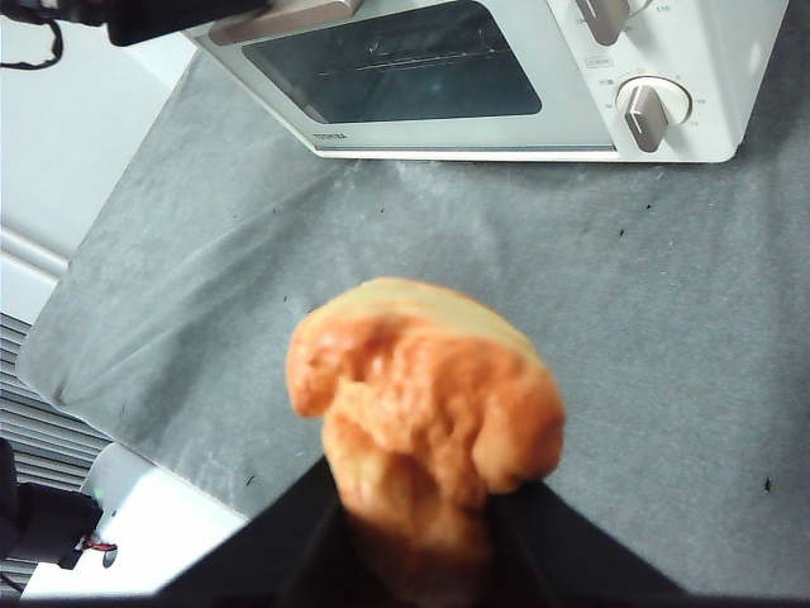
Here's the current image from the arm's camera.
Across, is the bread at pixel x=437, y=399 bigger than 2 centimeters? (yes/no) Yes.
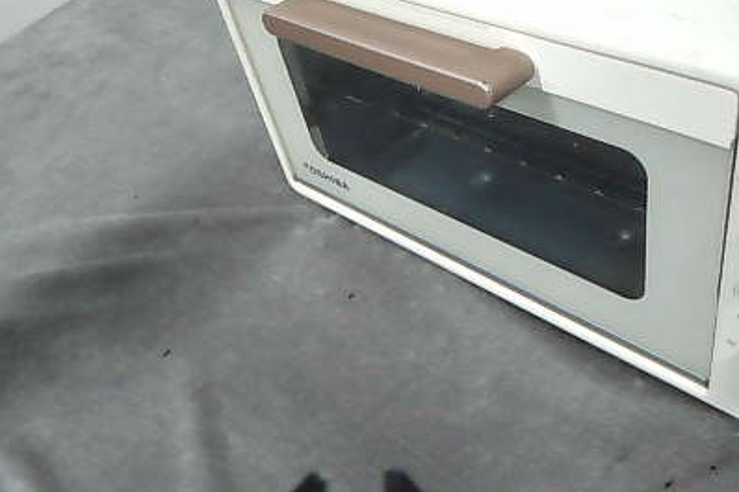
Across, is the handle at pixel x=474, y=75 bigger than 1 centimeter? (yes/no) Yes.
